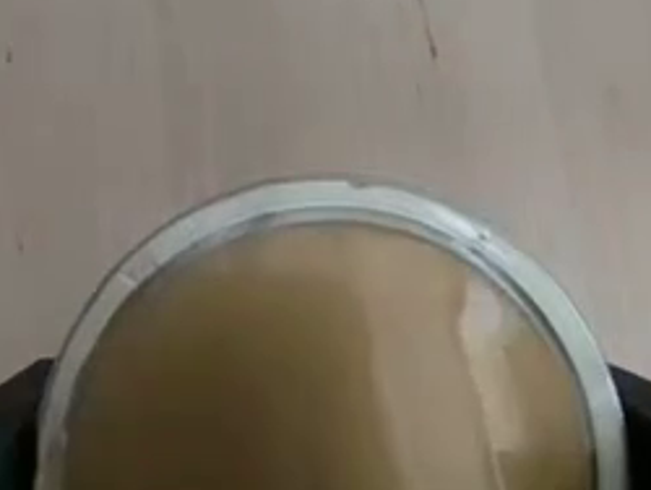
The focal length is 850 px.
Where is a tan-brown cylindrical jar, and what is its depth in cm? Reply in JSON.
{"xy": [329, 454], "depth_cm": 8.5}
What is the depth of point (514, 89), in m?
0.207
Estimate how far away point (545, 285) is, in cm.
9.0
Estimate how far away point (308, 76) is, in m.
0.207
